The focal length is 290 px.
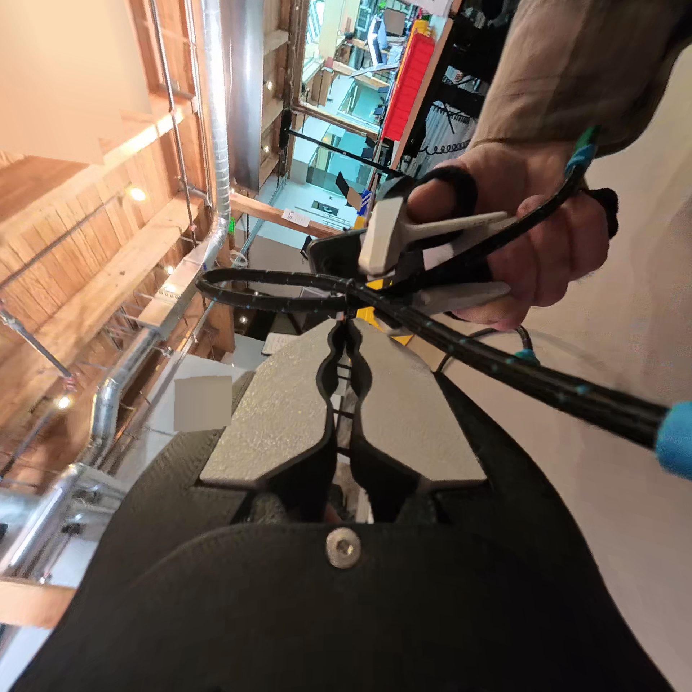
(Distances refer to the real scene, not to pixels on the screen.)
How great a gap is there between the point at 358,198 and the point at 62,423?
14.827ft

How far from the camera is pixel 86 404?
3624 millimetres

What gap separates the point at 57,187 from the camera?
221.1 centimetres

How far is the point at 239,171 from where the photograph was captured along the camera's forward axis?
448.5 cm

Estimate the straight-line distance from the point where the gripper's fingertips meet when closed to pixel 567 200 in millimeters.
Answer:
132

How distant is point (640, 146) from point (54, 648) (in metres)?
0.40

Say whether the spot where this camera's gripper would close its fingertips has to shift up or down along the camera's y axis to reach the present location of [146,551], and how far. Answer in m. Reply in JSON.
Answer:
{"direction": "down", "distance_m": 0.047}

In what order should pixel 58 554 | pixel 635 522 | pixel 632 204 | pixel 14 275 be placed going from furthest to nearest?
pixel 58 554, pixel 14 275, pixel 632 204, pixel 635 522

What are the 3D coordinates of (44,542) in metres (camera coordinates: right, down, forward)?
(-2.368, 1.549, 2.283)

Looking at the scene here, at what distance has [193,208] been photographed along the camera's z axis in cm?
426.5

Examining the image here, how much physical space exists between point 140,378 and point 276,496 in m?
4.92

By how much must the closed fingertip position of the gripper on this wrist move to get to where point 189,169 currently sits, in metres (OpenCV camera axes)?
(-2.273, -2.556, 4.080)

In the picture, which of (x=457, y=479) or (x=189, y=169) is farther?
(x=189, y=169)

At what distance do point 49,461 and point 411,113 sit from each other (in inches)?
185.86

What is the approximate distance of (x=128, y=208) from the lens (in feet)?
11.46

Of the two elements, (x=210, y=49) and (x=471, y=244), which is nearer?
(x=471, y=244)

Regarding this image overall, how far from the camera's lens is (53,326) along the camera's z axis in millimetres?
2851

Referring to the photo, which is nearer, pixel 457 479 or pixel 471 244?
pixel 457 479

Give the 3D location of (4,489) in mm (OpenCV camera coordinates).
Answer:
(-2440, 1029, 2075)

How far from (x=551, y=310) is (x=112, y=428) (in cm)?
404.5

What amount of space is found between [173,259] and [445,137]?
4374 millimetres

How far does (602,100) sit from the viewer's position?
0.534ft

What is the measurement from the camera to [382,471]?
0.220 feet

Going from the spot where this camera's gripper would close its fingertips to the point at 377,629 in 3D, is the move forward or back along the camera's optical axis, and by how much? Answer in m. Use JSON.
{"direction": "back", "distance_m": 0.102}

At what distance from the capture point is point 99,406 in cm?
297.0

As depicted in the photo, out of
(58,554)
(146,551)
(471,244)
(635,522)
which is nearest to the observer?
(146,551)

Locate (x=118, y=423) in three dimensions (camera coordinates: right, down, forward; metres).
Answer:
(-2.794, 0.952, 3.559)
